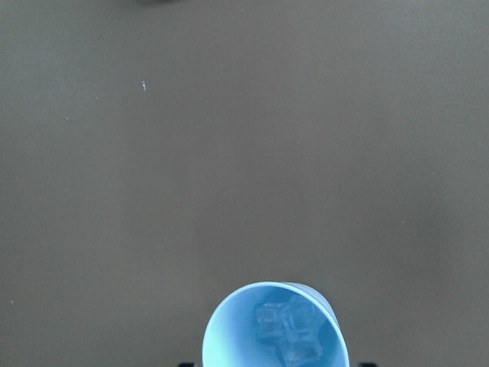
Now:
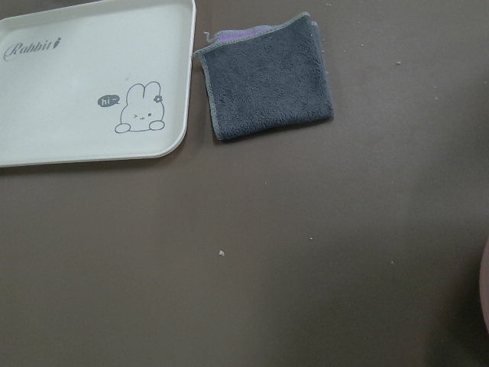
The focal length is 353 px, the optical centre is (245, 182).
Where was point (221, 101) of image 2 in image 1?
out of view
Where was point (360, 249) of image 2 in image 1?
out of view
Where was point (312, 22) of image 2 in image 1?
out of view
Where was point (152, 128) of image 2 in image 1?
out of view
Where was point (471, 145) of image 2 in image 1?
out of view
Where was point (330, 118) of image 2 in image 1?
out of view
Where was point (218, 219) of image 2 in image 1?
out of view
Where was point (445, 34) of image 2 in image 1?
out of view
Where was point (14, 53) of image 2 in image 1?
out of view
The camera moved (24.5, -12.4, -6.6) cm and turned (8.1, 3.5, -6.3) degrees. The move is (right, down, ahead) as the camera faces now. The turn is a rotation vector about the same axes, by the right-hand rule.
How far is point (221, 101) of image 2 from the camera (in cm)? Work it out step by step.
Match in image 1: out of view, so can't triangulate
Depth by eye: about 37.2 cm
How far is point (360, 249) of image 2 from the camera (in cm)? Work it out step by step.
Match in image 1: out of view, so can't triangulate
Depth by eye: about 30.7 cm
